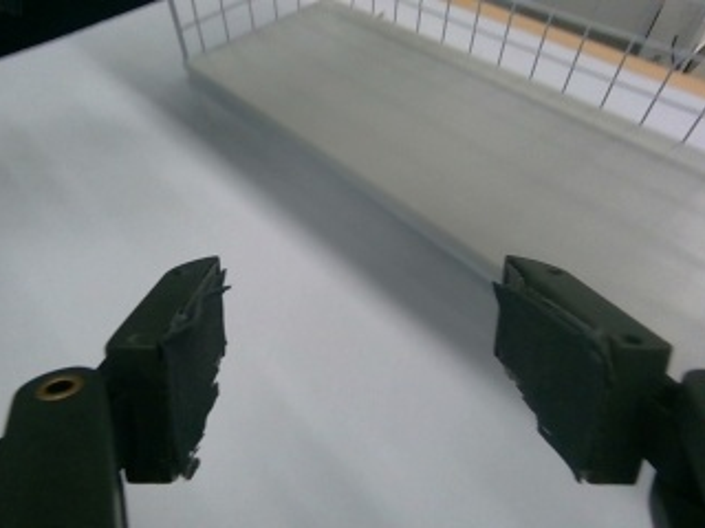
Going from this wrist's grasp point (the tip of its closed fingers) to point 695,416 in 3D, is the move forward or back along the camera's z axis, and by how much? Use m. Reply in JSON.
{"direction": "back", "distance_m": 0.050}

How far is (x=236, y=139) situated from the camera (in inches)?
12.73

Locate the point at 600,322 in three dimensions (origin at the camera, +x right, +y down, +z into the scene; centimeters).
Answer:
(3.8, 0.9, 7.6)

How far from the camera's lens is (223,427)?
202 millimetres

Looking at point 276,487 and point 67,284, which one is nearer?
point 276,487

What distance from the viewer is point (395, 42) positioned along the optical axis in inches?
14.62

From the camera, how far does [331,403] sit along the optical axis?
0.686ft

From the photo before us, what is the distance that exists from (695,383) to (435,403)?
14.9cm

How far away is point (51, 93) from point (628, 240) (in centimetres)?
41.6

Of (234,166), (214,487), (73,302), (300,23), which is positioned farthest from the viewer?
(300,23)

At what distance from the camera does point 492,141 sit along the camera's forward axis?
29.5 centimetres

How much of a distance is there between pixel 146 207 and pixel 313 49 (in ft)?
0.602

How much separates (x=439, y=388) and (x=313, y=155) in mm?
163

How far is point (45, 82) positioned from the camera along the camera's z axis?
0.375 metres

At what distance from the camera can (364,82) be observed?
33.8cm

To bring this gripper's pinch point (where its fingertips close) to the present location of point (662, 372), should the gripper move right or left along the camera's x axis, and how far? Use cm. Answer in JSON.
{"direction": "right", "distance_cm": 4.2}

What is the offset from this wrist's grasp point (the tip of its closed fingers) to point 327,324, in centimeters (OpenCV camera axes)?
(-1.4, 2.3, 12.1)

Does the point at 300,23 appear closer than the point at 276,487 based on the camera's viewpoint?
No

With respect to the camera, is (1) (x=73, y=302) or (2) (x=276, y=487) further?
(1) (x=73, y=302)

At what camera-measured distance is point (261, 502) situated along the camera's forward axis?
0.184 m

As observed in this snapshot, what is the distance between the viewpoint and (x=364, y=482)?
18.9 centimetres

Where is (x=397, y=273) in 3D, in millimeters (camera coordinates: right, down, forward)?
(23, 5, 252)

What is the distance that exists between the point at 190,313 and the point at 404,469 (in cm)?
14.4

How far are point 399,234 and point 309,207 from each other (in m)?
0.056

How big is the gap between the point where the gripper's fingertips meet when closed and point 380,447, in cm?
11.0

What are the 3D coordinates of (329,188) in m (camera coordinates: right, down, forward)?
(-0.014, -0.046, 0.292)

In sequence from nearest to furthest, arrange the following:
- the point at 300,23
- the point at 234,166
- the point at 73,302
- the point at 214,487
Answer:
1. the point at 214,487
2. the point at 73,302
3. the point at 234,166
4. the point at 300,23
